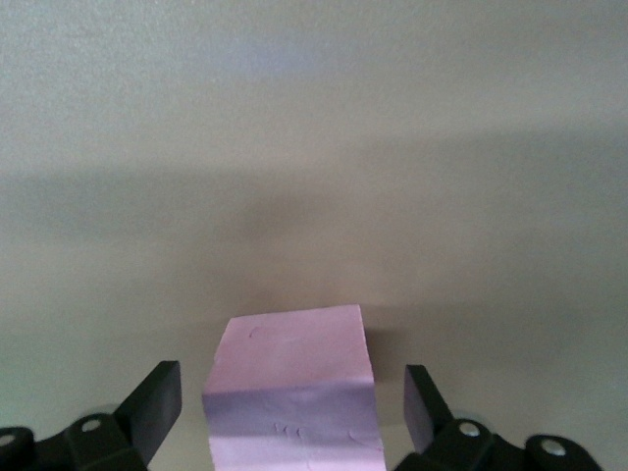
**Question:** I need to know whether the pink block at <288, 392> is less than 0.8 inches from the hand's fingertips. True or false?
**Answer:** False.

